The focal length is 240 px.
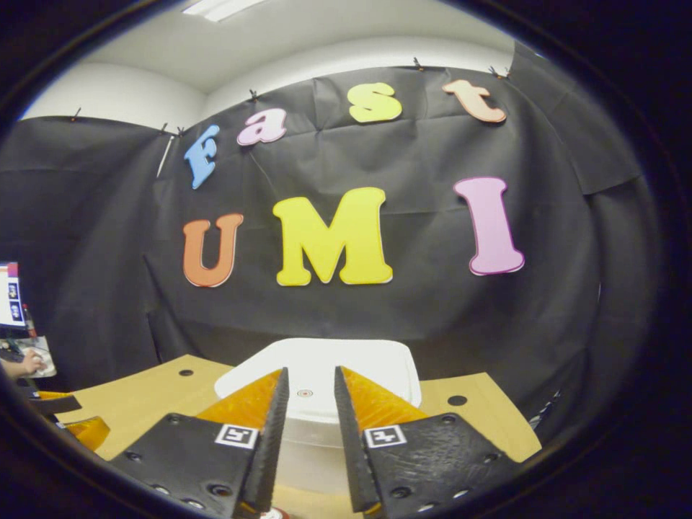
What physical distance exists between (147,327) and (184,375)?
0.449 m

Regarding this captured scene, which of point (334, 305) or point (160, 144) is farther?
point (160, 144)

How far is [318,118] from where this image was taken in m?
0.639

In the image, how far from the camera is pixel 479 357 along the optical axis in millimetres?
534

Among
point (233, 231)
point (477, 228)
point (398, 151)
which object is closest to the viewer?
point (477, 228)

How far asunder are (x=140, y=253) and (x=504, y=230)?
4.364 feet

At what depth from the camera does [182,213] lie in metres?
0.718

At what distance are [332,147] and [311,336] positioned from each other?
646 millimetres

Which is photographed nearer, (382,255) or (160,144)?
(382,255)

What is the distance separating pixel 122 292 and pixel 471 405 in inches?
52.42

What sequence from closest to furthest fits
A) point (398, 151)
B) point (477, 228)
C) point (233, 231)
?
point (477, 228) → point (398, 151) → point (233, 231)

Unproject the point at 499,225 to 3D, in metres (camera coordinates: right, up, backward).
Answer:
(0.407, 0.101, -0.500)

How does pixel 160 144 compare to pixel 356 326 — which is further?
pixel 160 144

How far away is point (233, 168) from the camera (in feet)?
2.255

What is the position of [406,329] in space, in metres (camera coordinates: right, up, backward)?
(0.166, -0.206, -0.572)

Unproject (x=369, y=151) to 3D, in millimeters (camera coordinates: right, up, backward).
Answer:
(79, 361, -613)

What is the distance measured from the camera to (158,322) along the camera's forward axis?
704 millimetres

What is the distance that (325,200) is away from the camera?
62.6 cm

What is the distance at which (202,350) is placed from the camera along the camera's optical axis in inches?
26.93

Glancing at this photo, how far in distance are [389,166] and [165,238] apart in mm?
882

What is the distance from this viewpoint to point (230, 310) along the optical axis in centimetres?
66.2

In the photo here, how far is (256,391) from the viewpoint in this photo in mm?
99

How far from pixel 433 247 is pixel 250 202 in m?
0.565
